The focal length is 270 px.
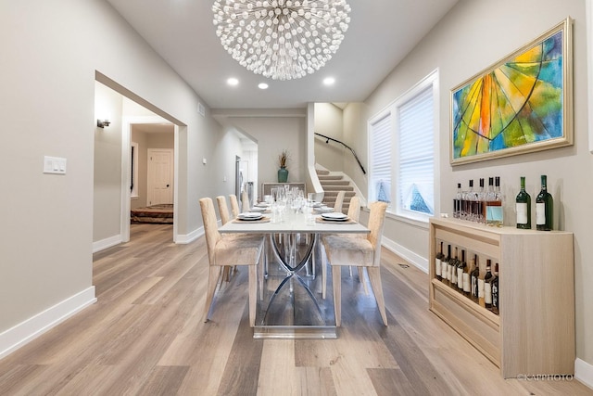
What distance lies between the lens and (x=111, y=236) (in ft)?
14.9

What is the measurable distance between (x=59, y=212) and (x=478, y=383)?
291cm

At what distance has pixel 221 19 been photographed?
86.6 inches

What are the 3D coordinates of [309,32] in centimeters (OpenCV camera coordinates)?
(11, -135, 222)

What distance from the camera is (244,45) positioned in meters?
2.36

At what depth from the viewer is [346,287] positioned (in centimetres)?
273

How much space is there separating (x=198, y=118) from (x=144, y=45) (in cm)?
208

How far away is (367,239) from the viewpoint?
2307 mm

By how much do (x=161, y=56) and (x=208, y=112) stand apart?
7.60ft

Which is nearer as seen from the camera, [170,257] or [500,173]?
[500,173]

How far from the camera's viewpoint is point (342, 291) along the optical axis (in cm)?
261

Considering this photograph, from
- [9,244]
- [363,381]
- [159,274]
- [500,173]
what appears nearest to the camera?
[363,381]

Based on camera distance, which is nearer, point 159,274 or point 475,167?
point 475,167

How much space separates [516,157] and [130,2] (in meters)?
3.61

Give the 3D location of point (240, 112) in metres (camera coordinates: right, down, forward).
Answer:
(-1.28, -1.95, 6.20)

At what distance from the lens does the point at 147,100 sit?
11.1ft

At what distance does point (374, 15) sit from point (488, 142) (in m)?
1.76

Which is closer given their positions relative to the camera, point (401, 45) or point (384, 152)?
point (401, 45)

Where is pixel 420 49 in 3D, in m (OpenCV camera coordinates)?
(1.52, -1.82, 3.33)

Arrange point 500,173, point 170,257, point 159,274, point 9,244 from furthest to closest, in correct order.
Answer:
point 170,257
point 159,274
point 500,173
point 9,244

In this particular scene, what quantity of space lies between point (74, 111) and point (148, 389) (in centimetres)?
211

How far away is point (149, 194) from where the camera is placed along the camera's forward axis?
9.43 meters

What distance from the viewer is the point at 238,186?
32.8ft
